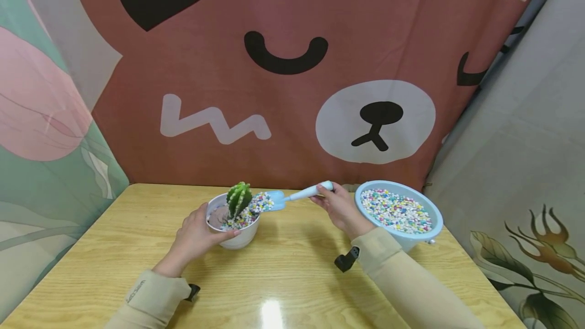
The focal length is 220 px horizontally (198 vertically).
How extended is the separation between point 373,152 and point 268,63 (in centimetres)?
40.3

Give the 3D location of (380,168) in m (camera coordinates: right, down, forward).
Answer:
(0.295, 0.013, 0.706)

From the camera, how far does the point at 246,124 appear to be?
1.891 ft

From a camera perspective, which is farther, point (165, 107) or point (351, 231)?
point (165, 107)

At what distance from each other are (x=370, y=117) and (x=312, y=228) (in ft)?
1.237

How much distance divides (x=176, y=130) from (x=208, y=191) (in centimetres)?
24.4

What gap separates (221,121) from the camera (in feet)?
1.859

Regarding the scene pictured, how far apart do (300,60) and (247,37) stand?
0.124m

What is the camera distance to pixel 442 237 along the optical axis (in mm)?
634

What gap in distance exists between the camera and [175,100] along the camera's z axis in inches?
20.65

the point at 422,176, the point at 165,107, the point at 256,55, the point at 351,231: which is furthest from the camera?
the point at 422,176

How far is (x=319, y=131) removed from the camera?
1.990 ft

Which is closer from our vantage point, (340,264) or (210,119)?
(340,264)

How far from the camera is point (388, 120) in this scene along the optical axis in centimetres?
58.3

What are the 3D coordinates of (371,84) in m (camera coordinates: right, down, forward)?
(0.197, -0.217, 0.528)

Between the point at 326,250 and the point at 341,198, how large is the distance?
0.200 m

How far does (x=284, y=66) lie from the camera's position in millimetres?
494

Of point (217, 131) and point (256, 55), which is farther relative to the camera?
point (217, 131)

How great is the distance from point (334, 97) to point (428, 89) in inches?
9.05

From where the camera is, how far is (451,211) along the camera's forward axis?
0.662 metres

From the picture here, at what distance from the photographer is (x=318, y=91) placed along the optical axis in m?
0.540

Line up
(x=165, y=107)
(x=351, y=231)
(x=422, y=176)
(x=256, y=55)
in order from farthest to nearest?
1. (x=422, y=176)
2. (x=165, y=107)
3. (x=256, y=55)
4. (x=351, y=231)

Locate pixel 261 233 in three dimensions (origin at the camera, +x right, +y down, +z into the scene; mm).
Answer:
(-78, 208, 586)
